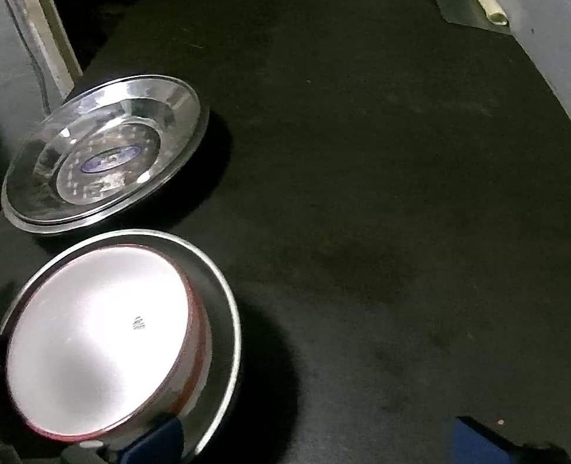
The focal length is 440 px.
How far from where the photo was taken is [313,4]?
48.6 centimetres

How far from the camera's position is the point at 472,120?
1.046ft

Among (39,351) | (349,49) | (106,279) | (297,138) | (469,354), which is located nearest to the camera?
(39,351)

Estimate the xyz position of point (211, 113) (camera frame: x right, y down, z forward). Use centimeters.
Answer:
(-6.1, -9.9, 35.0)

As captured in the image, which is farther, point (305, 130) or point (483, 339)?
point (305, 130)

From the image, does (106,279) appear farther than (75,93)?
No

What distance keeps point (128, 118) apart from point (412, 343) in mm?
278

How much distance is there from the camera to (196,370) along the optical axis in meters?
0.150

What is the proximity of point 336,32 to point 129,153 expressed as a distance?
0.253 m

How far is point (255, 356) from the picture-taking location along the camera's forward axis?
213 mm

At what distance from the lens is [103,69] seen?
445 millimetres

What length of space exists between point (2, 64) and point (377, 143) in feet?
3.443

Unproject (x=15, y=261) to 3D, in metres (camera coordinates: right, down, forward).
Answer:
(-0.200, 0.012, 0.278)

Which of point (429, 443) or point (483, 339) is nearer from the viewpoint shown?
point (429, 443)

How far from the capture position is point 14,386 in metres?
0.147

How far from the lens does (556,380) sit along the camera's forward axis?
18.5 cm

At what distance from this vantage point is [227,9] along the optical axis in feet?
1.647

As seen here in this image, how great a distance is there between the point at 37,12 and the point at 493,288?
1.075 m

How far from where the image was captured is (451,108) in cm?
33.0

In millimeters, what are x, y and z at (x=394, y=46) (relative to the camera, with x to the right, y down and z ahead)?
(103, -190, 401)

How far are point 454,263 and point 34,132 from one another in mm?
336

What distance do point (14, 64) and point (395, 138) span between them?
1032 mm

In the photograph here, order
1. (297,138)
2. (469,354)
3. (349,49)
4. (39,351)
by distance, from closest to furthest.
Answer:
(39,351) → (469,354) → (297,138) → (349,49)
